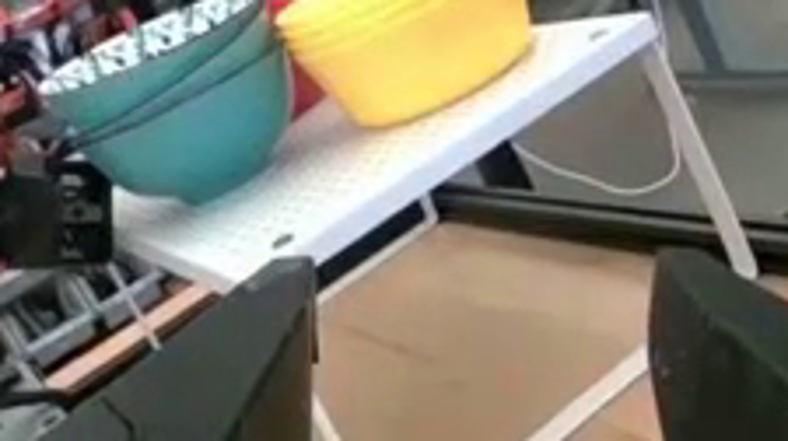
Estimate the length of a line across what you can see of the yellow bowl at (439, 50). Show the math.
Actual span ≈ 9.9 cm
Opposite edges: (327, 90), (526, 5)
Apparent span = √((526 - 327)² + (90 - 5)²) = 216 px
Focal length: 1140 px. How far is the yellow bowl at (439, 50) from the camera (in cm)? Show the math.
Distance from the camera = focal length × actual span / apparent span = 1140 × 9.9 / 216 = 52.2 cm
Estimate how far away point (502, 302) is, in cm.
63.4
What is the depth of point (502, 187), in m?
0.781
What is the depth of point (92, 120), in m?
0.522
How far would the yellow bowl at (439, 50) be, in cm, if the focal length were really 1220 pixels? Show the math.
Distance from the camera = focal length × actual span / apparent span = 1220 × 9.9 / 216 = 55.9 cm
